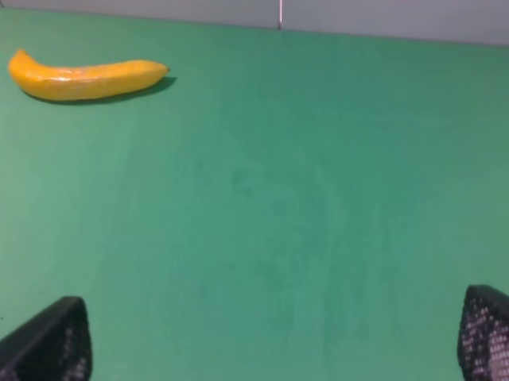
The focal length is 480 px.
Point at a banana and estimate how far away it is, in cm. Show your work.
Position in the image: (86, 78)
Edge pixels: (9, 73), (153, 85)
Apparent size = √((153 − 9)² + (85 − 73)²) = 144 px
True size ≈ 16.2 cm
Distance from the camera = focal length × true size ÷ apparent size = 480 × 16.2 ÷ 144 = 54.0 cm
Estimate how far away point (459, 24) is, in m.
0.639
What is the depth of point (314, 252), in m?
0.431
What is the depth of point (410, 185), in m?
0.488
